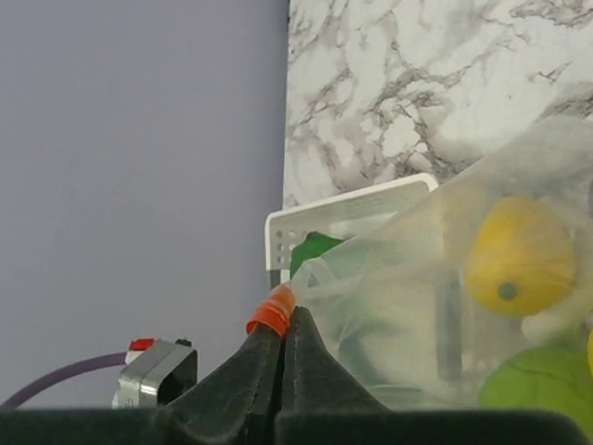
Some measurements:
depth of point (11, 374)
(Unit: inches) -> About 26.4 inches
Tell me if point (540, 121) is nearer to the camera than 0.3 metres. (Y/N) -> N
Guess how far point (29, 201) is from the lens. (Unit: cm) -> About 67.3 centimetres
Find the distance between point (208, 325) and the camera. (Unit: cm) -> About 78.5 centimetres
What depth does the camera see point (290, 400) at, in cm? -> About 8.1 centimetres
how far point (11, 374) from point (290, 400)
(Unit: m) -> About 0.717 metres
